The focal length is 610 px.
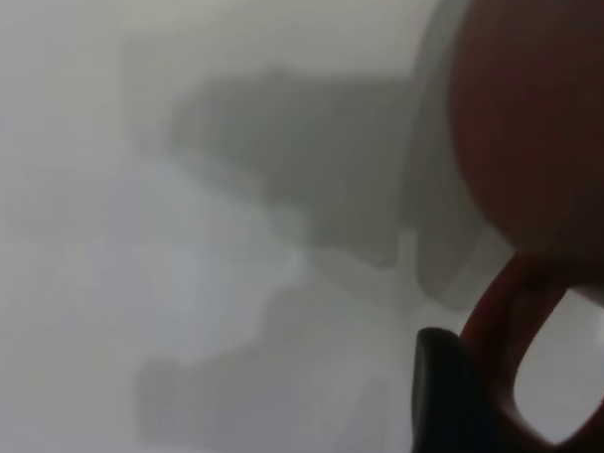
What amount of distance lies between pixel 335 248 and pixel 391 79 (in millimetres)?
50

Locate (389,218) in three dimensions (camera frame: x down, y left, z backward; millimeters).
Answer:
(-2, -25, -174)

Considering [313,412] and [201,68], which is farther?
[313,412]

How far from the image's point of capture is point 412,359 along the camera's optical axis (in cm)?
18.3

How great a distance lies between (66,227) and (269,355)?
0.229 ft

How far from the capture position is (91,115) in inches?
6.64

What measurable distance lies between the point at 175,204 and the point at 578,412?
0.137m

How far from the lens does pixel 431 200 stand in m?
0.173

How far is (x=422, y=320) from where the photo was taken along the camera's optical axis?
18.0 centimetres

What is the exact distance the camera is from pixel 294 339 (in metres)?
0.182

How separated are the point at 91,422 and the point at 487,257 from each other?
13.0 centimetres

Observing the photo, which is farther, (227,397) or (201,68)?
(227,397)

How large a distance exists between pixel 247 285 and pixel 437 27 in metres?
0.089

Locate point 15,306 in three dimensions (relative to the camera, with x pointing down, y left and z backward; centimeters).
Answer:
(2.4, 8.4, -18.1)

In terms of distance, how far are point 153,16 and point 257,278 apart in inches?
3.04

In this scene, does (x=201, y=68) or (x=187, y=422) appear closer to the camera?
(x=201, y=68)

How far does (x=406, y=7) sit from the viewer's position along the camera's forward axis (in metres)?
0.162

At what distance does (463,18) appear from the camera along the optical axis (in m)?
0.161

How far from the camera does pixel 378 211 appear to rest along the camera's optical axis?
173 millimetres

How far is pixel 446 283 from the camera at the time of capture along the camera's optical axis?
0.583 ft

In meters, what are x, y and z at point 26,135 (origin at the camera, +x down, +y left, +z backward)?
(-0.025, 0.076, -0.170)
